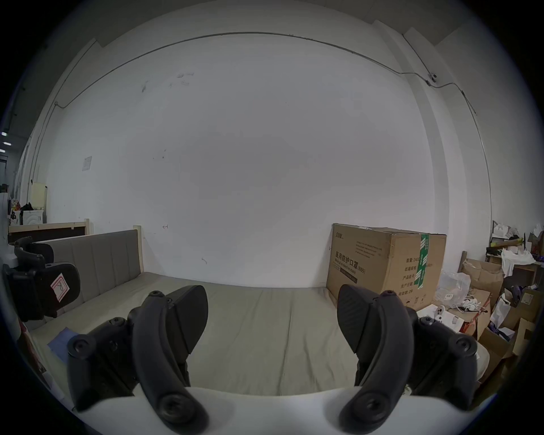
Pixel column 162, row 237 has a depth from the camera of 42 in.
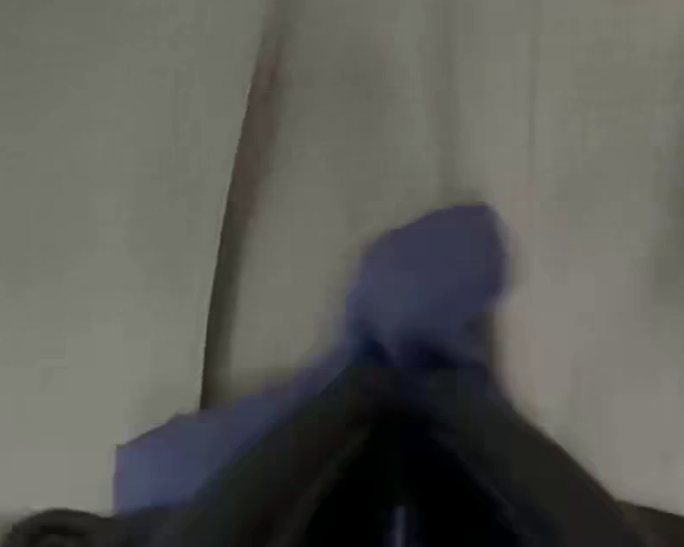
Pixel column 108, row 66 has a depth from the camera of 8 in.
